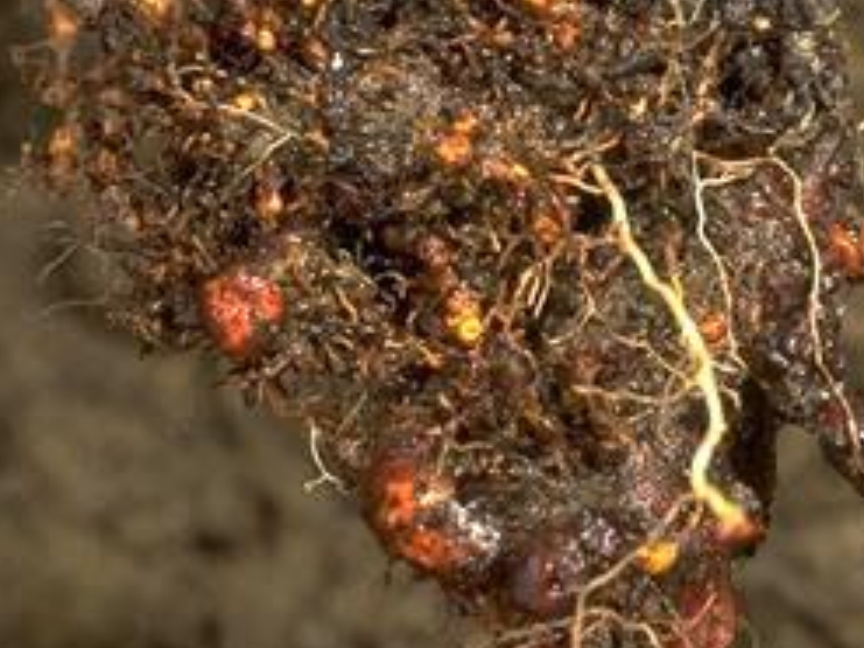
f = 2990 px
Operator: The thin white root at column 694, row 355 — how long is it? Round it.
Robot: 4 cm
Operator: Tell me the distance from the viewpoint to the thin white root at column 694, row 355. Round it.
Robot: 28 cm
